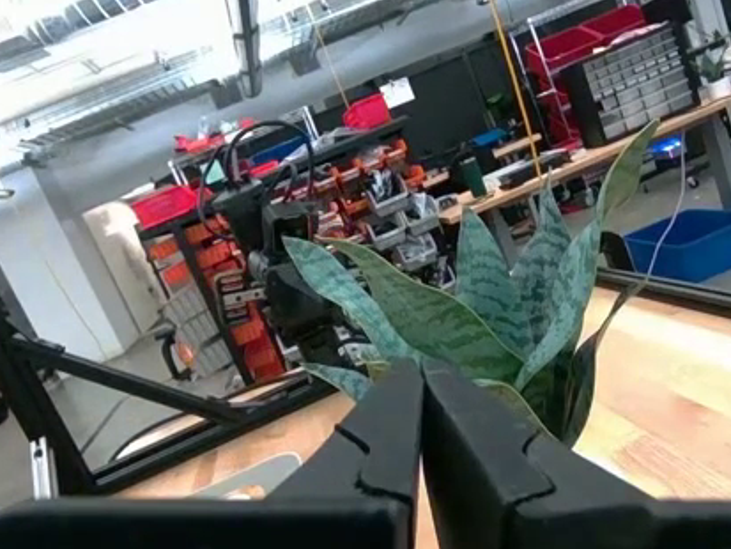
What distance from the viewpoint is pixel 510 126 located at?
15.498 feet

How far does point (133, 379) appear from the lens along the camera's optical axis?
2.412 ft

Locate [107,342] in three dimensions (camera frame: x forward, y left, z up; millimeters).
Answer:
(4963, 2266, -598)

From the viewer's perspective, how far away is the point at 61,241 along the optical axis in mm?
4890

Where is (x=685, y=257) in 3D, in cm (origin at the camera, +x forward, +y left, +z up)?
(276.7, -154.6, 8.1)

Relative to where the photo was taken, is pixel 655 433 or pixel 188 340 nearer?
pixel 655 433

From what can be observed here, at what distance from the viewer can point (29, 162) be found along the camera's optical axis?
4.855 m

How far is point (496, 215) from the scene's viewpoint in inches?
102.40

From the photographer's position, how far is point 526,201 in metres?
2.718

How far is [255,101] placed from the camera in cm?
508.4

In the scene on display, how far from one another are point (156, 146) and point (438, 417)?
5.445 m

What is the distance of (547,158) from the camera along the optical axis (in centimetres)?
258.0

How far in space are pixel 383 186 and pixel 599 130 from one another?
1.050 meters

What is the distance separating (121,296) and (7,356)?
459.5 centimetres

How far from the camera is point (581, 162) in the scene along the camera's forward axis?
245.9 centimetres

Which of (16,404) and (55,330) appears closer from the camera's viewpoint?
(16,404)

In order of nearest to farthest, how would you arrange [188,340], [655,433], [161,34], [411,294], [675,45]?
[411,294]
[655,433]
[675,45]
[188,340]
[161,34]

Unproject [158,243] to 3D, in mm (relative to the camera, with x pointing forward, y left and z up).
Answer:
(2863, 1042, 155)

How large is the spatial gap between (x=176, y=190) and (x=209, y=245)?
12.22 inches

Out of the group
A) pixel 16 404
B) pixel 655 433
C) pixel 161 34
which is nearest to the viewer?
pixel 655 433

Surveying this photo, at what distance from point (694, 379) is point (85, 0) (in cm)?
458.8

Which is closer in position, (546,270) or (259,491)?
(546,270)

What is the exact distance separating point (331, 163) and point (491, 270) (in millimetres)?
2188
